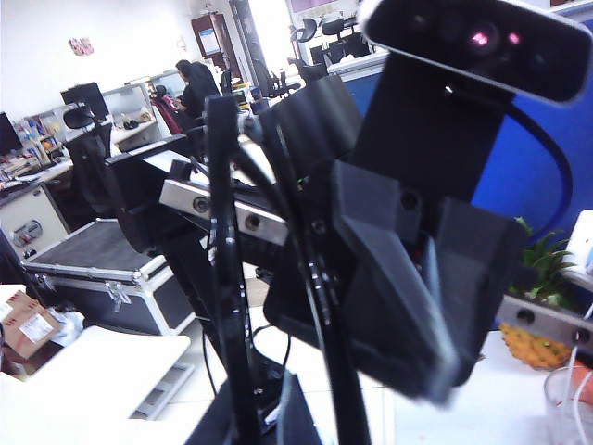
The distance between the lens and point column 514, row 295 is 156mm.
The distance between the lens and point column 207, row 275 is 501mm.
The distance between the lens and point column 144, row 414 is 2090mm.
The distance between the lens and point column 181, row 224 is 456mm.
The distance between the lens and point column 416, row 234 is 147mm.
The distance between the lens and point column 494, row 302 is 136mm.
